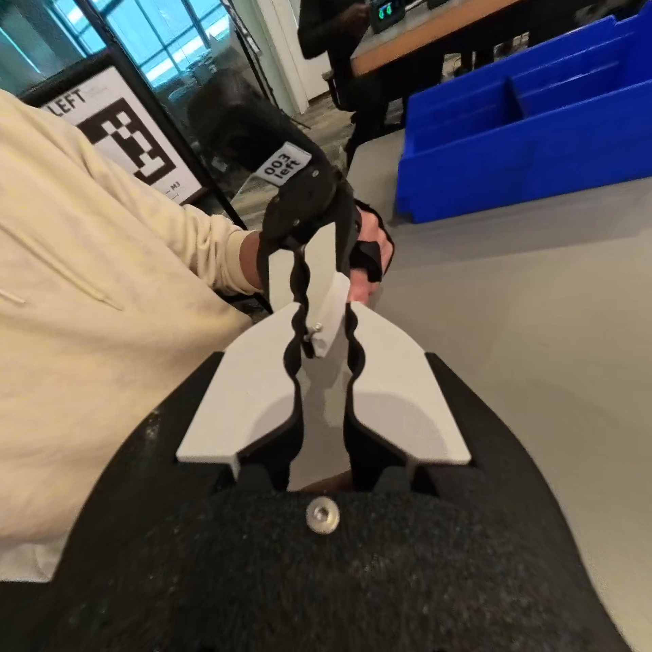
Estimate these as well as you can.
Given the grey table at [529, 317] and the screw at [318, 327], return the one closer to the camera.
Answer: screw
Given the blue divided bin at [529, 141] and pixel [43, 25], return the one closer to the camera.
Answer: blue divided bin at [529, 141]
Given pixel [244, 177] and pixel [148, 309], return the one closer to the camera.
Answer: pixel [148, 309]
Given pixel [308, 306] and pixel [67, 433], return the one closer to the camera.
Answer: pixel [308, 306]
Given pixel [204, 12] and pixel [367, 488], return the one closer to the camera.
Answer: pixel [367, 488]
What is the distance between the grey table at [529, 317] and the blue divided bin at [529, 141], measured point to point (inches)? No need to be exact.
Answer: 7
Compute the norm of the vector from pixel [67, 433] to the screw at [318, 327]. I need it in inches. No need to be exact.
Answer: 12
